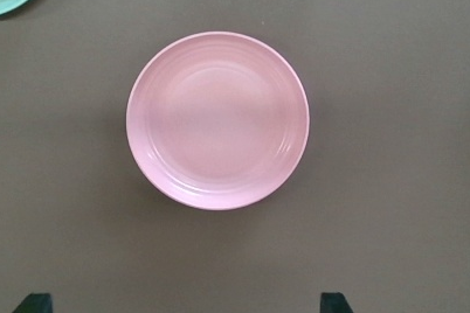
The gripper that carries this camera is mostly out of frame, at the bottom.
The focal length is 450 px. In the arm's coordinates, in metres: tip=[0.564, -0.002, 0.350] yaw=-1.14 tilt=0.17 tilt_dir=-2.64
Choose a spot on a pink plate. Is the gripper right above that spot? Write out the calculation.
Pink plate: at (219, 109)
Where the gripper would land: (203, 105)
Error right in the image ≈ 0.018 m
Error up in the image ≈ -0.004 m
Image right, in the arm's axes = (cos(yaw), sin(yaw)) = (cos(-1.14), sin(-1.14)) = (0.418, -0.909)
Image up, in the arm's axes = (-sin(yaw), cos(yaw)) = (0.909, 0.418)
Move = error right × image right + error up × image up = 0.018 × (0.418, -0.909) + (-0.004) × (0.909, 0.418) = (0.004, -0.018) m
New position = tip + move = (0.564, -0.002) + (0.004, -0.018) = (0.568, -0.020) m
Distance to move = √(0.004² + (-0.018)²) = 0.018 m
Lined up (within 0.02 m)? 0.018 < 0.02, so yes
